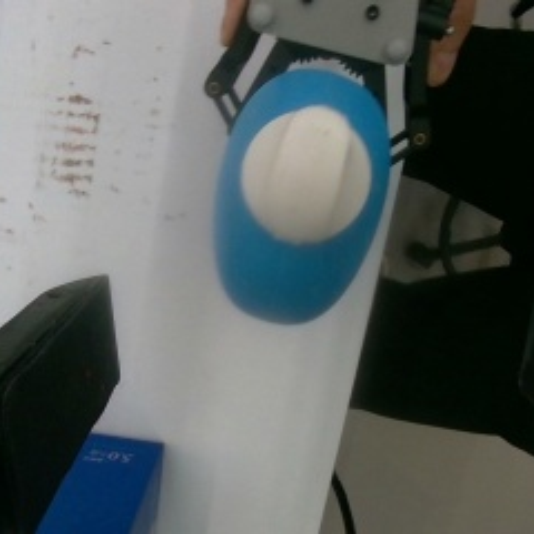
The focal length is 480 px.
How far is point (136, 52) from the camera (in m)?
0.366
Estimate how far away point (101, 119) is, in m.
0.373
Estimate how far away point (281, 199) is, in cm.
16.6
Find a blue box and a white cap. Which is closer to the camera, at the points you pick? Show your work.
Blue box: pixel (94, 490), depth ≈ 34.2 cm
White cap: pixel (314, 172), depth ≈ 16.2 cm
Comparison: 16.2 < 34.2
Closer: white cap
